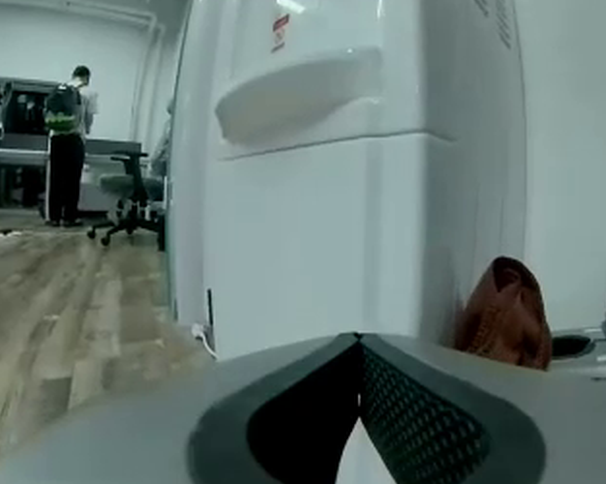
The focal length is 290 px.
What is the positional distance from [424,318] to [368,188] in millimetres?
78

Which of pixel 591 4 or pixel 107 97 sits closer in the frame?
pixel 591 4

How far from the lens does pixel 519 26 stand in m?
0.261

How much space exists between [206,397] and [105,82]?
4267mm

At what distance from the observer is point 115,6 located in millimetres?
2682

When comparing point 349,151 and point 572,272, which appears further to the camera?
point 572,272

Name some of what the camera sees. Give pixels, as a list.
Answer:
- white water dispenser [339, 90]

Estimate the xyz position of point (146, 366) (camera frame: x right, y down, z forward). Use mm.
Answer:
(-324, 259, 573)

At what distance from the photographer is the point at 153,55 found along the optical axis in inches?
127.20

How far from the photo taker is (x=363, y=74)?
0.478 ft

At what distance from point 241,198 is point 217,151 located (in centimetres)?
7.3

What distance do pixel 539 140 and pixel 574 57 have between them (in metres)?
0.120

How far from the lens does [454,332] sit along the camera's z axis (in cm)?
17.2

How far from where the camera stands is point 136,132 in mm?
3344

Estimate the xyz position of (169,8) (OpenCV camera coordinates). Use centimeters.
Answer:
(-179.0, -277.3, 285.9)

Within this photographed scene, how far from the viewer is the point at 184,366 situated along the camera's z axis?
0.583 meters

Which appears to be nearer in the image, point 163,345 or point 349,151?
point 349,151

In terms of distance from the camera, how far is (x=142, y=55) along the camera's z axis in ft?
10.343
